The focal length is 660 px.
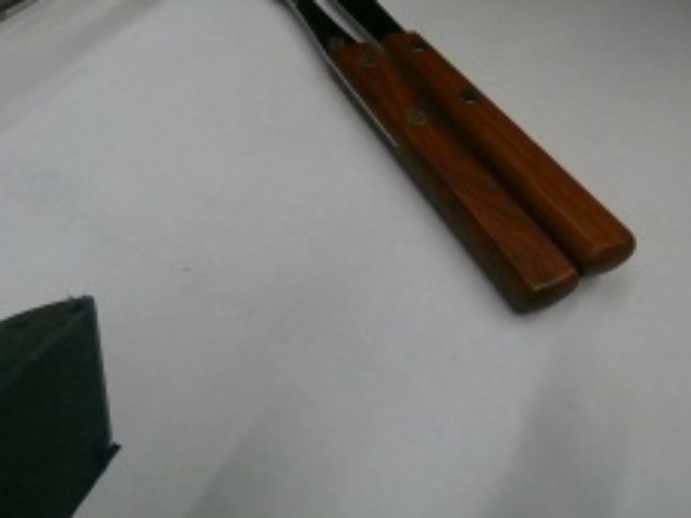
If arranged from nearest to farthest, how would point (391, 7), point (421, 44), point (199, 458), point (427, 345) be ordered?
point (199, 458) → point (427, 345) → point (421, 44) → point (391, 7)

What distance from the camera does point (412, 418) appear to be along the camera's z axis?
133 millimetres

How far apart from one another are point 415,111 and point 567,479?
0.10 metres

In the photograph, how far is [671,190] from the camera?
0.609ft

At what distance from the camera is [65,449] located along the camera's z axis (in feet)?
0.25

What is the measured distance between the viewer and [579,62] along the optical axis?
0.22 metres

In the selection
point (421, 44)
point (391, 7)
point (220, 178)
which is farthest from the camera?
point (391, 7)

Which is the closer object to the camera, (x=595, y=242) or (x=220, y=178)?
(x=595, y=242)

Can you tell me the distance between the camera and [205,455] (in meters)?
0.12

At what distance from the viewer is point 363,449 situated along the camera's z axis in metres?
0.13

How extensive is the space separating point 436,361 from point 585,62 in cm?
13.5

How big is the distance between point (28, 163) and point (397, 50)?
10.5cm

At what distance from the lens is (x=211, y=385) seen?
0.13 m

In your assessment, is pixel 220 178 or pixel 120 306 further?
pixel 220 178

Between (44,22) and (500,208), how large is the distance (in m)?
0.15

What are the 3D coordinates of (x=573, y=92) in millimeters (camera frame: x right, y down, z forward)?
(73, -53, 210)

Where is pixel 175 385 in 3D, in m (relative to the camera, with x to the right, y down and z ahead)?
(-0.034, 0.025, 0.132)

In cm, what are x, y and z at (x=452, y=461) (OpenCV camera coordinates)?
(2.1, 4.0, 12.8)

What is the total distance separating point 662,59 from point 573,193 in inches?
4.15

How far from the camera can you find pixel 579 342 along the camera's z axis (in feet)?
0.49

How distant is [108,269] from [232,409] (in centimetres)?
4.5

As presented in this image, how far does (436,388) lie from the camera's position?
0.452 ft

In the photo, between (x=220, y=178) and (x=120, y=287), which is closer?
(x=120, y=287)
